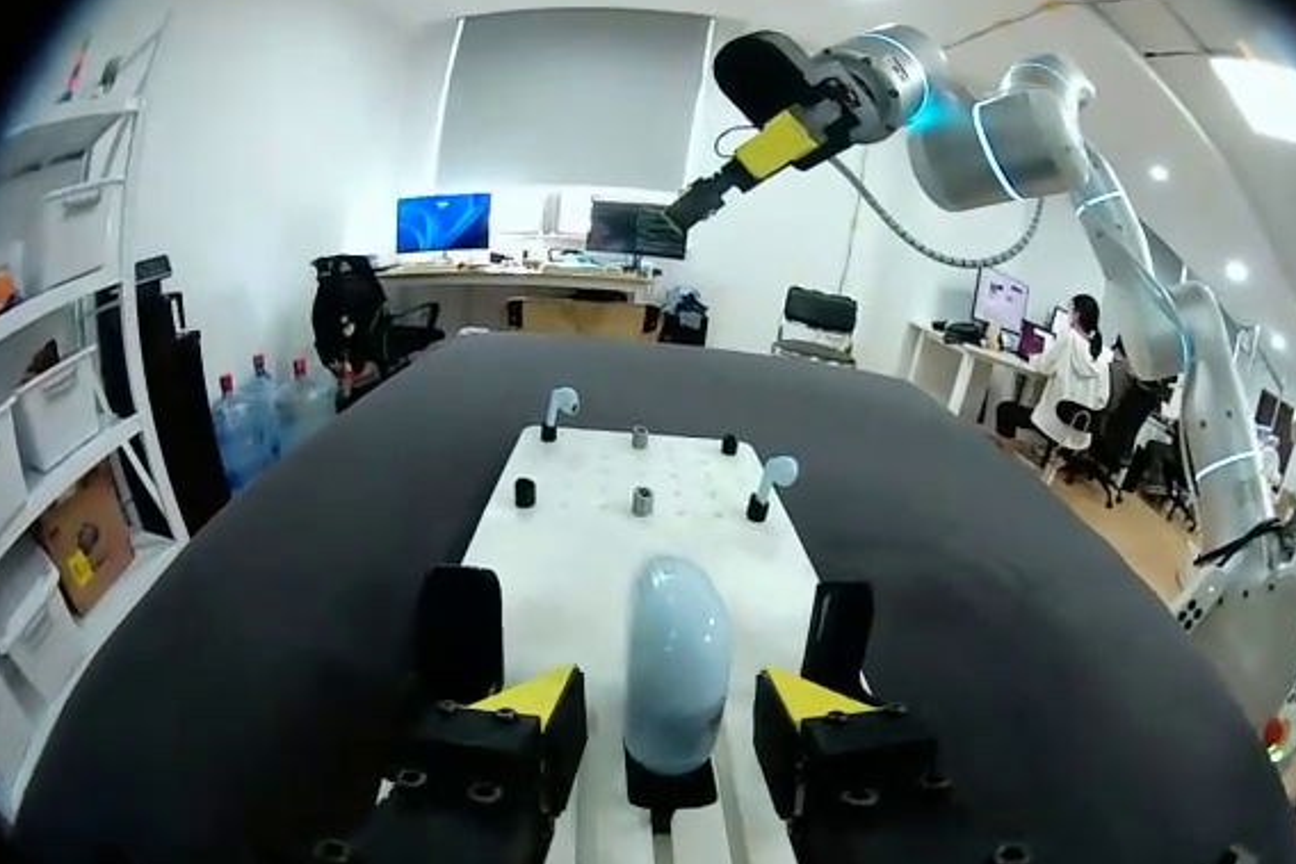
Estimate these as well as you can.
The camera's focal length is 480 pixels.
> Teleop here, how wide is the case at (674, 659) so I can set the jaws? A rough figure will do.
Roughly 2 cm.
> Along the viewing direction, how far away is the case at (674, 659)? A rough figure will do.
It's 10 cm away.
